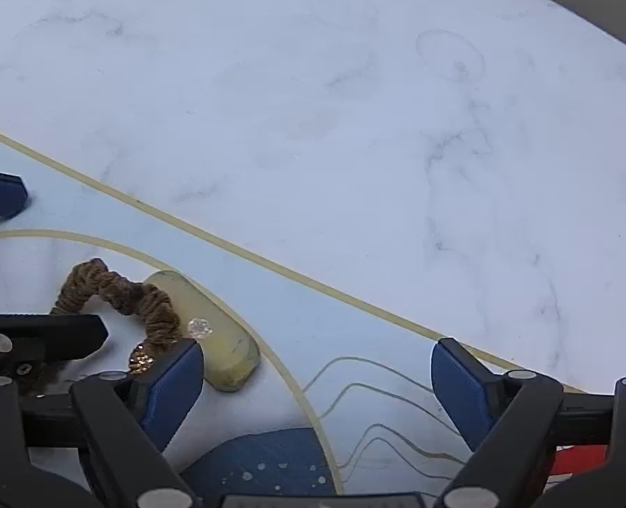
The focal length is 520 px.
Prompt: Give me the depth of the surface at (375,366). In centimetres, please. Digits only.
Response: 20.2

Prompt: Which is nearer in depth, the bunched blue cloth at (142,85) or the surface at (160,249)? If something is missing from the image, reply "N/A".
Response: N/A

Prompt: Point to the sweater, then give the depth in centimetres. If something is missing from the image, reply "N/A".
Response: N/A

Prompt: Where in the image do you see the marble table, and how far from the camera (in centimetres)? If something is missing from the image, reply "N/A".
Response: (324,53), 27.5 centimetres

